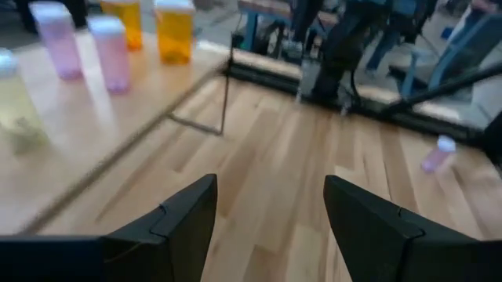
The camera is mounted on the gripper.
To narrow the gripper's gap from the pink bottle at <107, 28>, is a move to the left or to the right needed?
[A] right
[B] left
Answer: [B] left
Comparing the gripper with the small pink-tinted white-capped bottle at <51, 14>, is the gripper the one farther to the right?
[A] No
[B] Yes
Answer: [B] Yes
